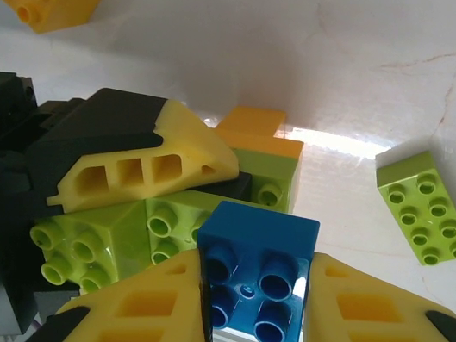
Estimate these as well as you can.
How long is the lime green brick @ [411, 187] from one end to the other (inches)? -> 2.6 in
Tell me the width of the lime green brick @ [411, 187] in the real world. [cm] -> 3.0 cm
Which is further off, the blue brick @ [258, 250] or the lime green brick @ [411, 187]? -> The lime green brick
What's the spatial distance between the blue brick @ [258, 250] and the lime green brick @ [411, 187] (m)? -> 0.130 m
